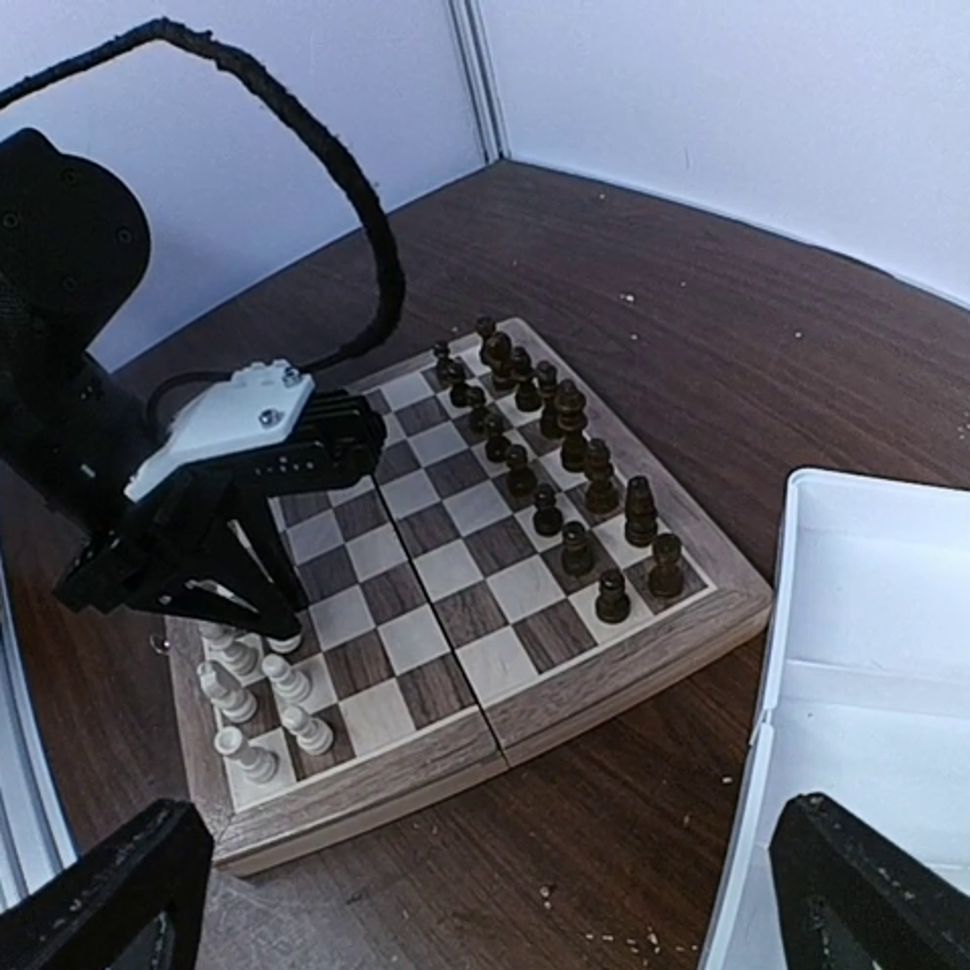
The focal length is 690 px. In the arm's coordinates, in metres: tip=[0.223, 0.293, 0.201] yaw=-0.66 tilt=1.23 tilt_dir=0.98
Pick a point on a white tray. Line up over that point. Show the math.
White tray: pixel (942, 690)
Where the gripper would land: (587, 968)
Offset right in the image: about 0.178 m
Offset up in the image: about 0.091 m
Image right, in the arm's axes = (cos(yaw), sin(yaw)) = (cos(-0.66), sin(-0.66)) = (0.790, -0.613)
Image up, in the arm's axes = (-sin(yaw), cos(yaw)) = (0.613, 0.790)
Move = offset right * image right + offset up * image up = 0.178 * (0.790, -0.613) + 0.091 * (0.613, 0.790) = (0.196, -0.037) m
New position = tip + move = (0.223, 0.293) + (0.196, -0.037) = (0.419, 0.256) m
Length of the move = sqrt(0.196^2 + (-0.037)^2) = 0.199 m
Already lined up (within 0.02 m)? 0.199 >= 0.02, so no
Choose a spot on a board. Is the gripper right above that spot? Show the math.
Board: pixel (455, 654)
Where the gripper would land: (587, 968)
Offset right in the image: about -0.047 m
Offset up in the image: about 0.141 m
Image right, in the arm's axes = (cos(yaw), sin(yaw)) = (cos(-0.66), sin(-0.66)) = (0.790, -0.613)
Image up, in the arm's axes = (-sin(yaw), cos(yaw)) = (0.613, 0.790)
Move = offset right * image right + offset up * image up = -0.047 * (0.790, -0.613) + 0.141 * (0.613, 0.790) = (0.049, 0.140) m
New position = tip + move = (0.223, 0.293) + (0.049, 0.140) = (0.272, 0.433) m
Length of the move = sqrt(0.049^2 + 0.140^2) = 0.148 m
Lined up (within 0.02 m)? 0.148 >= 0.02, so no
